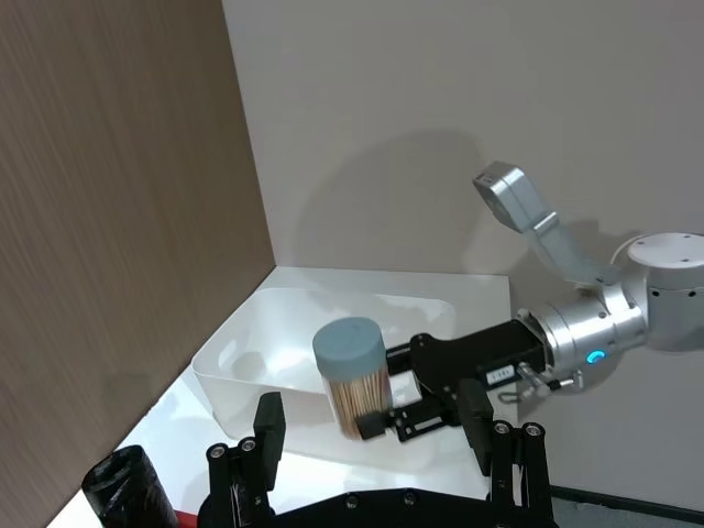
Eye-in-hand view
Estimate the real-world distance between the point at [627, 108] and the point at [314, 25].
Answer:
0.515 m
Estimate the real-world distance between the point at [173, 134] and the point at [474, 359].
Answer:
0.544 m
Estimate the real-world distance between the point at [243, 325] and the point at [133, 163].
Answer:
0.264 m
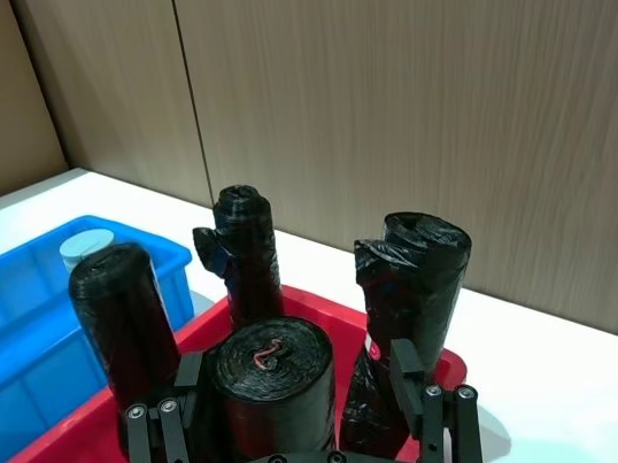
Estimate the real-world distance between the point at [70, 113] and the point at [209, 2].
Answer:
0.432 m
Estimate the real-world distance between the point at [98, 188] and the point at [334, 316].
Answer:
0.587 m
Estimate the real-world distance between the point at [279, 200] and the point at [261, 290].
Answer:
0.266 m
